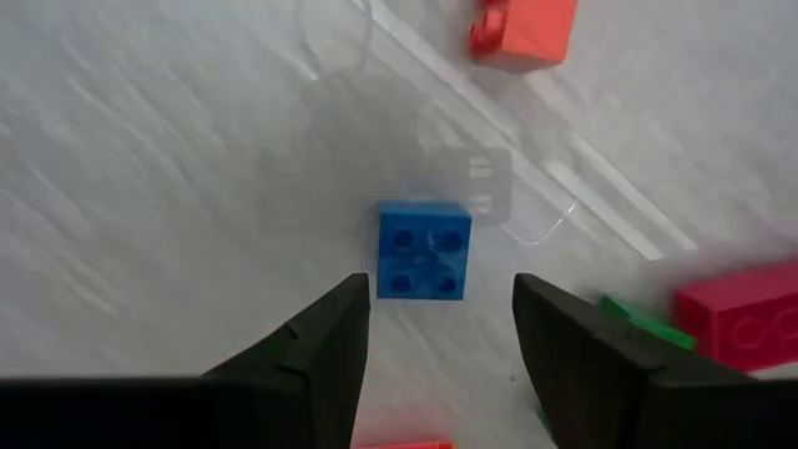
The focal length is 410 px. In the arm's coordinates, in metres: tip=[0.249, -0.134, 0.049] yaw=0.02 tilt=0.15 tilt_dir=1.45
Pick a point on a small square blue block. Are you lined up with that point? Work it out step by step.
Small square blue block: at (424, 251)
Where the gripper would land: (426, 254)
Error right in the image ≈ -0.001 m
Error up in the image ≈ 0.001 m
Image right, in the arm's axes = (cos(yaw), sin(yaw)) = (cos(0.02), sin(0.02)) = (1.000, 0.020)
Image up, in the arm's axes = (-sin(yaw), cos(yaw)) = (-0.020, 1.000)
Move = error right × image right + error up × image up = -0.001 × (1.000, 0.020) + 0.001 × (-0.020, 1.000) = (-0.001, 0.001) m
Target = tip + move = (0.249, -0.134) + (-0.001, 0.001) = (0.248, -0.133) m
Distance to move = √((-0.001)² + 0.001²) = 0.001 m
Lined up (within 0.02 m)? 0.001 < 0.02, so yes
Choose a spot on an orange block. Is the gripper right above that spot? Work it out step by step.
Orange block: at (525, 28)
Where the gripper would land: (426, 254)
Error right in the image ≈ 0.027 m
Error up in the image ≈ 0.072 m
Image right, in the arm's axes = (cos(yaw), sin(yaw)) = (cos(0.02), sin(0.02)) = (1.000, 0.020)
Image up, in the arm's axes = (-sin(yaw), cos(yaw)) = (-0.020, 1.000)
Move = error right × image right + error up × image up = 0.027 × (1.000, 0.020) + 0.072 × (-0.020, 1.000) = (0.026, 0.073) m
Target = tip + move = (0.249, -0.134) + (0.026, 0.073) = (0.275, -0.061) m
Distance to move = √(0.026² + 0.073²) = 0.077 m
Lined up (within 0.02 m)? 0.077 ≥ 0.02, so no
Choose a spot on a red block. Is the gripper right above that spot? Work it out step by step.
Red block: at (748, 327)
Where the gripper would land: (426, 254)
Error right in the image ≈ 0.124 m
Error up in the image ≈ -0.030 m
Image right, in the arm's axes = (cos(yaw), sin(yaw)) = (cos(0.02), sin(0.02)) = (1.000, 0.020)
Image up, in the arm's axes = (-sin(yaw), cos(yaw)) = (-0.020, 1.000)
Move = error right × image right + error up × image up = 0.124 × (1.000, 0.020) + (-0.030) × (-0.020, 1.000) = (0.125, -0.028) m
Target = tip + move = (0.249, -0.134) + (0.125, -0.028) = (0.374, -0.162) m
Distance to move = √(0.125² + (-0.028)²) = 0.128 m
Lined up (within 0.02 m)? 0.128 ≥ 0.02, so no
